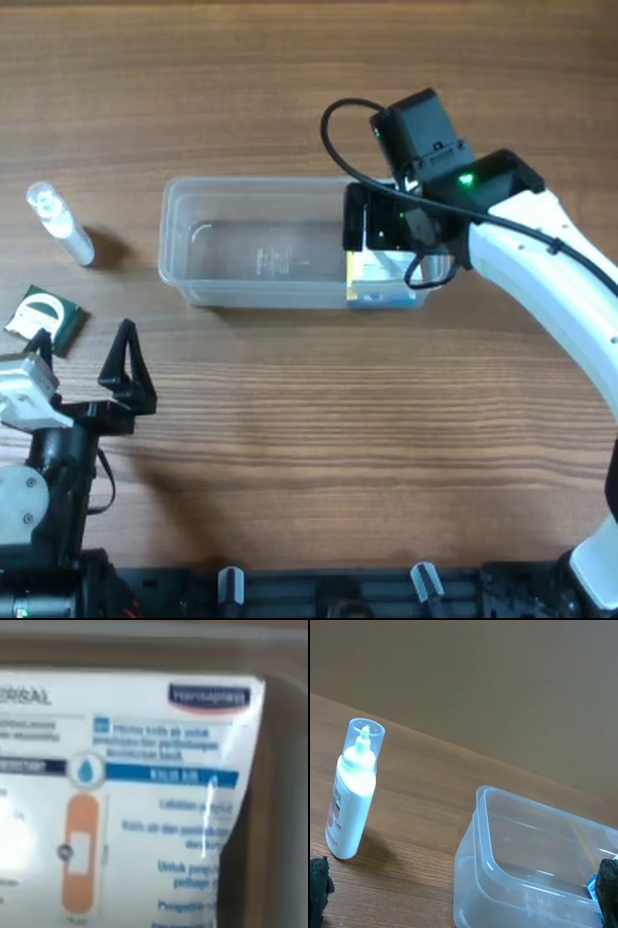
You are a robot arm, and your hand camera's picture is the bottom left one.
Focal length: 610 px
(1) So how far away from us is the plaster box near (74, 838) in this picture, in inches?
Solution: approximately 4.9 in
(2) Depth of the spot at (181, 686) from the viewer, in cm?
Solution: approximately 12.3 cm
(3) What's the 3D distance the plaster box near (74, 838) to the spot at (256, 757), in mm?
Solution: approximately 99 mm
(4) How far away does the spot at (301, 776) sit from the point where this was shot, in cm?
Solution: approximately 20.8 cm
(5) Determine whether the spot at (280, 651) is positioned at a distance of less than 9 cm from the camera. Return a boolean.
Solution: false
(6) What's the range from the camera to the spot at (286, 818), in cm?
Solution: approximately 20.9 cm
